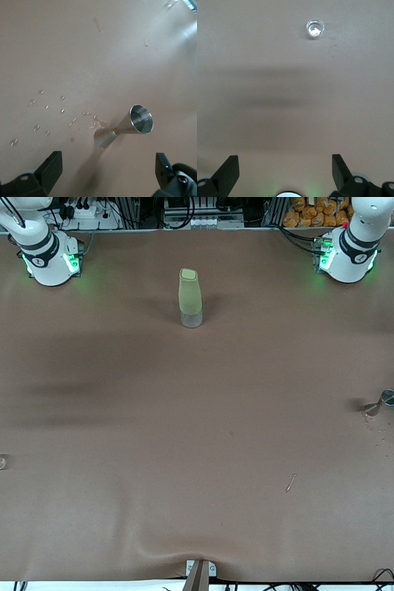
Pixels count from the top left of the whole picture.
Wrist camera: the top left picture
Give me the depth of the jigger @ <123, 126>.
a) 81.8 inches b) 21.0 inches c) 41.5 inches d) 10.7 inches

d

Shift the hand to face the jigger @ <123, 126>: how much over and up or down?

Right: 0.7 inches, then up: 0.3 inches.

